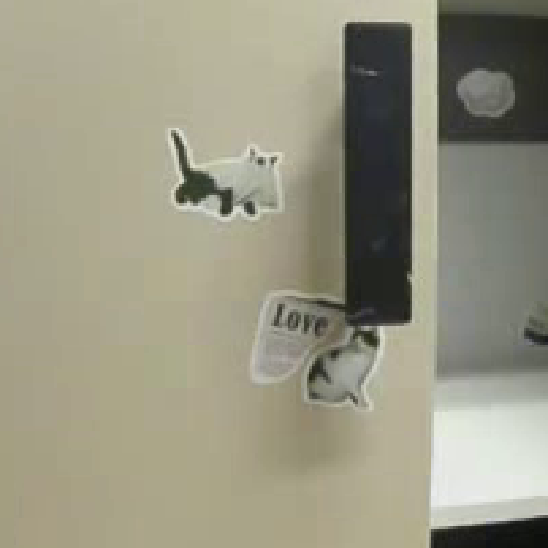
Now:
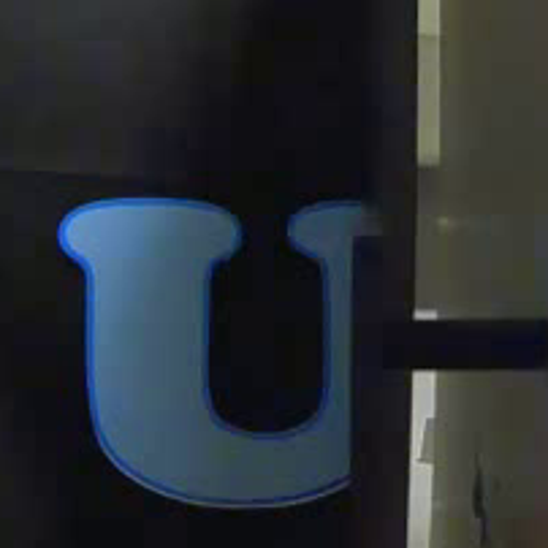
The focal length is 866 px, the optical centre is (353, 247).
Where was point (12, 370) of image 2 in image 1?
out of view
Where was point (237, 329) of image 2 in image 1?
out of view
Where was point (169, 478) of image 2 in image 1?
out of view
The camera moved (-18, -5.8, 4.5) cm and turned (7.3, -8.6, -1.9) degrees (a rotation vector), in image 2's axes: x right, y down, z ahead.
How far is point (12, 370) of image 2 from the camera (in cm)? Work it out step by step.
Match in image 1: out of view, so can't triangulate
Estimated depth ≈ 74.0 cm
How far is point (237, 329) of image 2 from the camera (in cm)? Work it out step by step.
Match in image 1: out of view, so can't triangulate
Estimated depth ≈ 77.1 cm
